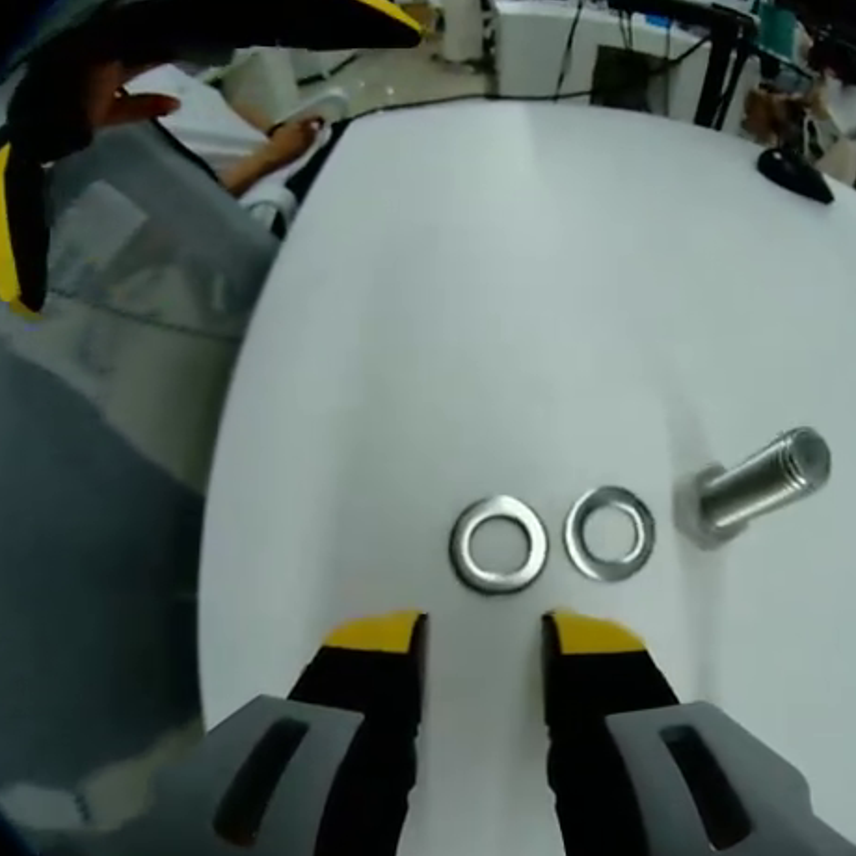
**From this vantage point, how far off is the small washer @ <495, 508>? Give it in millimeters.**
Somewhere near 139 mm.

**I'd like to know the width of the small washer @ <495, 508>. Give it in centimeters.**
Close to 3.3 cm.

